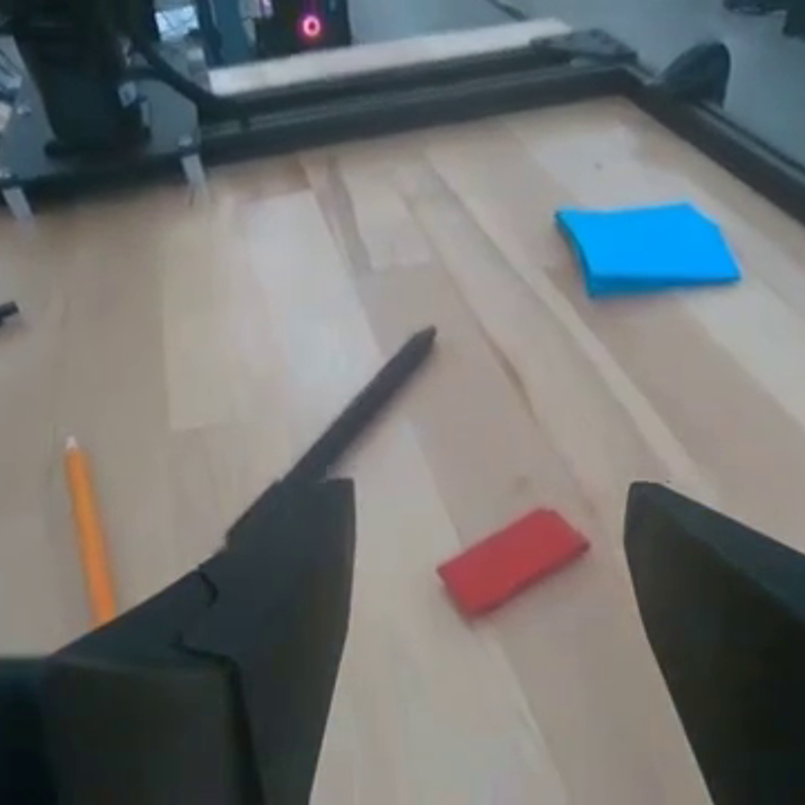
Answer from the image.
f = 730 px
Could you tell me the side and height adjustment to line the gripper up with the pencil at (86, 526)? Use millimetres.
133 mm to the left, 75 mm down
In a straight line, how far is the black pen at (356, 414) from the fingertips? Use millimetres.
~184 mm
What is the remaining forward travel for the fingers to reach the pencil at (86, 526)? Use millimetres.
~128 mm
